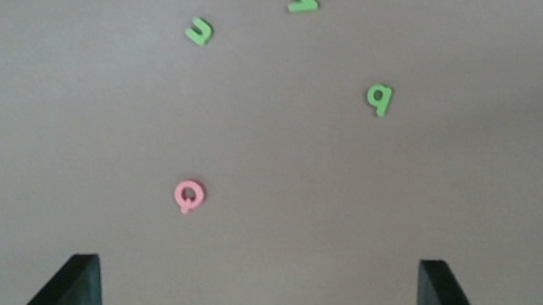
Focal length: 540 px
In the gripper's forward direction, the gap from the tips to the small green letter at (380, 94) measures 17.1 inches.
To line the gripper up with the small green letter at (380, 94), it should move 4.1 inches right and 0.5 inches up.
